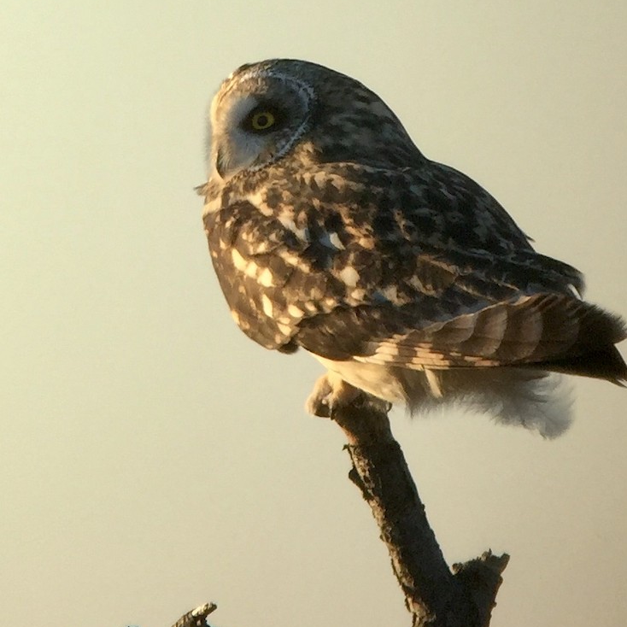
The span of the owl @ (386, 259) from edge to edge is 166mm.
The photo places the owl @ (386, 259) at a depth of 1014mm.
